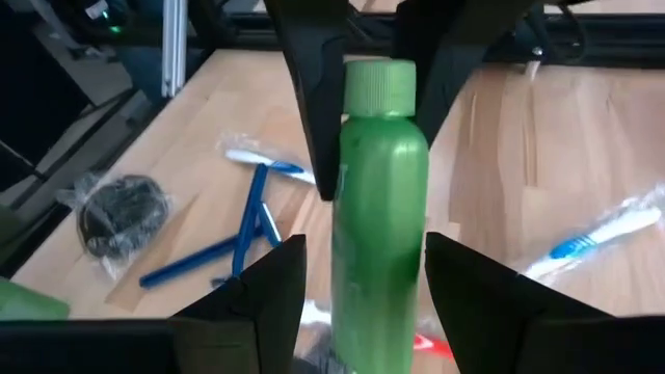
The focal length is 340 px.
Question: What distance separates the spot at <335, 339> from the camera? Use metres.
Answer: It's roughly 0.112 m from the lens.

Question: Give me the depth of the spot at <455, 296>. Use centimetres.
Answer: Estimated at 8.4 cm.

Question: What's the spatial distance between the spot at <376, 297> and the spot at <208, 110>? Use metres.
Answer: Close to 0.367 m.

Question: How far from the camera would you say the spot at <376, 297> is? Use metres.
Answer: 0.100 m from the camera.

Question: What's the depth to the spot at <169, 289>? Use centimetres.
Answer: 26.2 cm or so.

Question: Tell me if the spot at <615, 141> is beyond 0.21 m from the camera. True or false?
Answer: True

